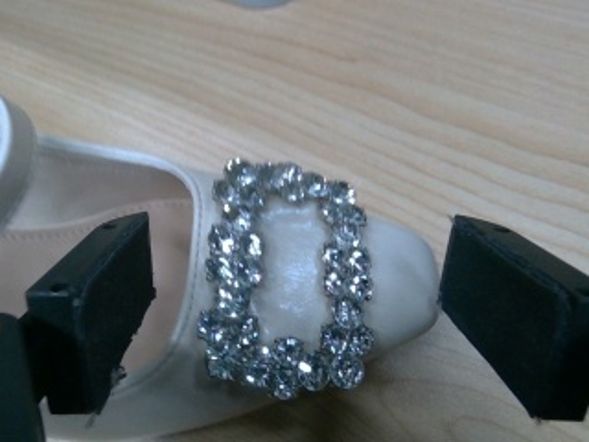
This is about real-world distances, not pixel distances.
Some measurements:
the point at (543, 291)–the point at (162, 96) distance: 16.1 centimetres
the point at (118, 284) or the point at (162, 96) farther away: the point at (162, 96)
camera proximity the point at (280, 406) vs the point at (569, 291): the point at (569, 291)
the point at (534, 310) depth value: 7.2 centimetres
